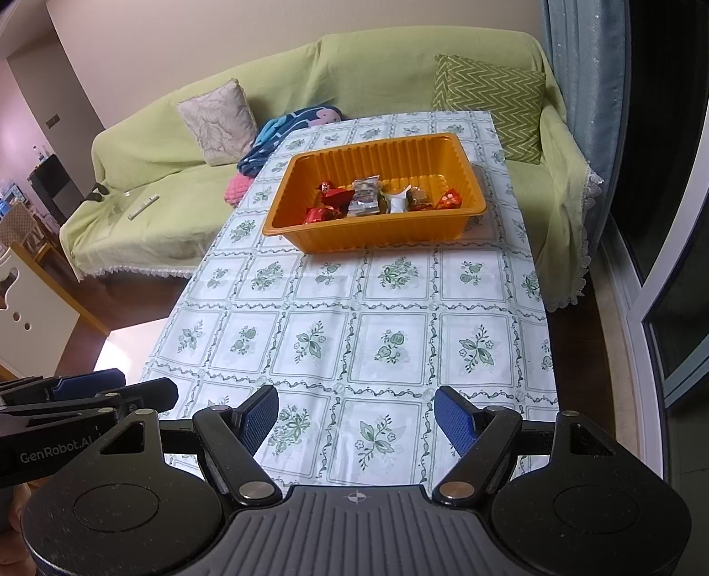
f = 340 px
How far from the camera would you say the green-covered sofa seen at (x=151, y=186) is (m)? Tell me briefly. Approximately 1.820 m.
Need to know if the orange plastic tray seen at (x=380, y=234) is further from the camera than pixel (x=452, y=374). yes
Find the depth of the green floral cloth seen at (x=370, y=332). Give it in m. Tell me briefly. About 0.363 m.
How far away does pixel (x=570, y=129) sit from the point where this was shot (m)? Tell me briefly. Roughly 0.989 m from the viewpoint.
